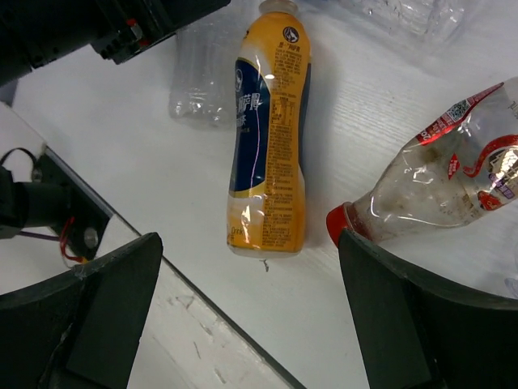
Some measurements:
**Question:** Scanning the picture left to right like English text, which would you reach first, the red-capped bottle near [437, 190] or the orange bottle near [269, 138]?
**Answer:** The orange bottle

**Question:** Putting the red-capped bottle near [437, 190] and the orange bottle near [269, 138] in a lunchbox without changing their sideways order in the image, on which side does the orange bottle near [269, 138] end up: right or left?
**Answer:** Left

